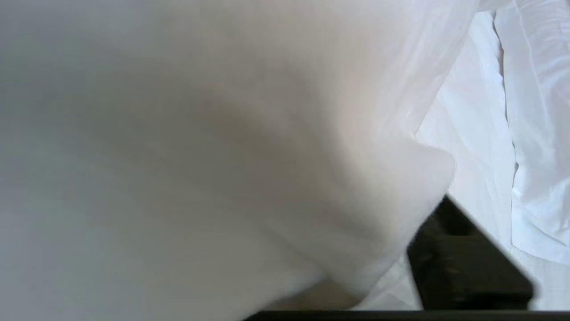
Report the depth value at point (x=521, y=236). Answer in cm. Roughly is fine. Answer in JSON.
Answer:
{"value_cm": 36}
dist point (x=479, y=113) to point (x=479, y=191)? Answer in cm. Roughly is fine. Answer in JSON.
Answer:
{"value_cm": 15}
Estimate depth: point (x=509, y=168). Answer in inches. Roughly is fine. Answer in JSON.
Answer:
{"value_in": 16}
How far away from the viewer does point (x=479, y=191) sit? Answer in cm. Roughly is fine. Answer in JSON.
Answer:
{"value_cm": 35}
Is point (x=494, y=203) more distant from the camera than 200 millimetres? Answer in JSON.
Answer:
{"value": true}
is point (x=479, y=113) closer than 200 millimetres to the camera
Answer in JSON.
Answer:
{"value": false}
